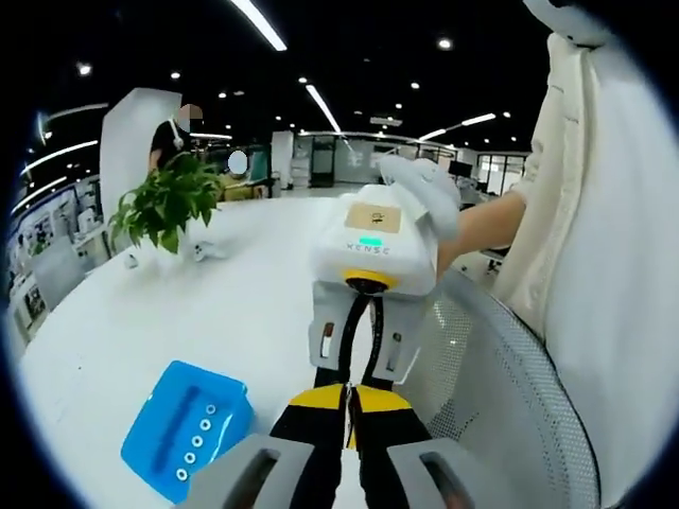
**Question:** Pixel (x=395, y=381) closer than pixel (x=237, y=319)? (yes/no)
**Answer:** Yes

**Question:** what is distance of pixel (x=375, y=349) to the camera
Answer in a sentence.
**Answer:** The depth of pixel (x=375, y=349) is 5.8 inches.

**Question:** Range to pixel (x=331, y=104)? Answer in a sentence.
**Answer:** Seen from the camera, pixel (x=331, y=104) lies at a depth of 144.1 inches.

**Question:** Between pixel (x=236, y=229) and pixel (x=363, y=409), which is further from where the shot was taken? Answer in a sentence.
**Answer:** Looking at pixel (x=363, y=409) and pixel (x=236, y=229), the one further back is pixel (x=236, y=229).

